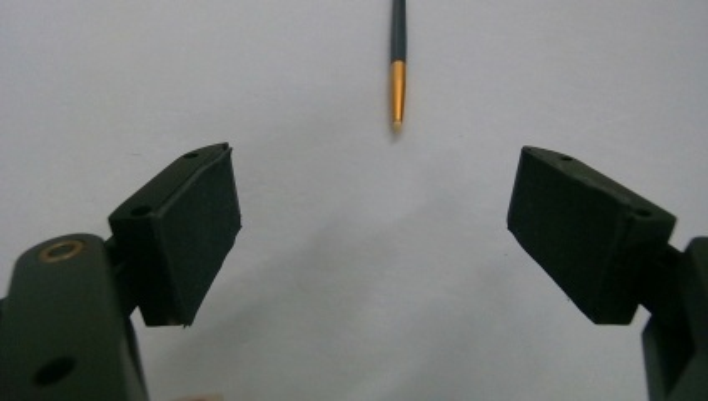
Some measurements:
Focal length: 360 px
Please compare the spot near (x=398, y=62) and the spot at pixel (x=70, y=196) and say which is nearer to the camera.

Between the spot near (x=398, y=62) and the spot at pixel (x=70, y=196), the one that comes first in depth is the spot at pixel (x=70, y=196).

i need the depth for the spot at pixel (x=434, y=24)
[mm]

The distance between the camera and the spot at pixel (x=434, y=24) comes out to 192mm.

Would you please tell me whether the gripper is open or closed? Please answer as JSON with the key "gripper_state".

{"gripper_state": "open"}

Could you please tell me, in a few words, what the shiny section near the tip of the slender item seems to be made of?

Gold-coloured metal, it seems

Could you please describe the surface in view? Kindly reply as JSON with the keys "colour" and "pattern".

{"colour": "light grey", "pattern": "plain"}

